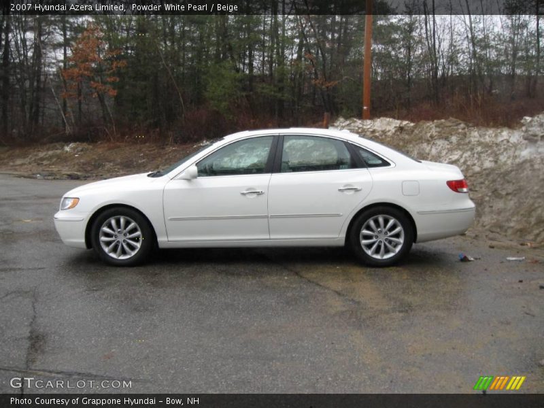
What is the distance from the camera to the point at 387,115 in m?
20.5

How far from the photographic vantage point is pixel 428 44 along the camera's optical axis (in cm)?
2458

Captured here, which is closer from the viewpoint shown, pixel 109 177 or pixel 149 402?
pixel 149 402

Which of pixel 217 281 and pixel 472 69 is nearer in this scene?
pixel 217 281

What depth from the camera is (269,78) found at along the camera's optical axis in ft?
88.9

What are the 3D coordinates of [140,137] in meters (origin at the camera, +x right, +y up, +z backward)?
(-6.78, 3.45, -27.47)

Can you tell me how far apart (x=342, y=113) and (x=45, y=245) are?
1848cm

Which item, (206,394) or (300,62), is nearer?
(206,394)

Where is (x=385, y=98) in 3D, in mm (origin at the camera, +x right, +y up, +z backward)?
(5175, 4804, -24234)

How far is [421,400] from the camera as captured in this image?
327 centimetres

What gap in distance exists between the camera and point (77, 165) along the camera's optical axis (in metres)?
23.6

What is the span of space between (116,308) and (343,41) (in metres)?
24.3

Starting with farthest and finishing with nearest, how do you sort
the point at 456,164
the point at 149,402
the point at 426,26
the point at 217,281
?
the point at 426,26 → the point at 456,164 → the point at 217,281 → the point at 149,402

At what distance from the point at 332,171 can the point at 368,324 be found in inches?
83.8

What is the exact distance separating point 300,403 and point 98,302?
2.56m

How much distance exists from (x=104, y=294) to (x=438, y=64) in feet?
72.2

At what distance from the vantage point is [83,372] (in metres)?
3.63

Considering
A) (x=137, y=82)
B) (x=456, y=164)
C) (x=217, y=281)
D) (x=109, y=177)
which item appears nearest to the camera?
(x=217, y=281)

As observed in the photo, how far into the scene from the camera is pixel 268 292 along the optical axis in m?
5.34

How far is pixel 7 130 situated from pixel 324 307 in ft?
118

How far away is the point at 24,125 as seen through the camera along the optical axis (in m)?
35.4

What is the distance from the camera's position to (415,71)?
80.6ft

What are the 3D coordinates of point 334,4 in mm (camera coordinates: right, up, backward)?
(3155, 10119, -27047)
